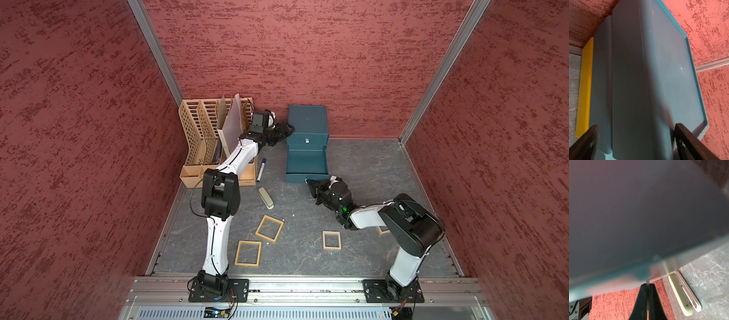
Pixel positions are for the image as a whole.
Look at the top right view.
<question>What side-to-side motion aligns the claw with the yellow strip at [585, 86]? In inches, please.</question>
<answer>Looks like 4.4 in left.</answer>
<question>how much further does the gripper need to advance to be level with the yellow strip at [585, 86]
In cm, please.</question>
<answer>10.9 cm ahead.</answer>
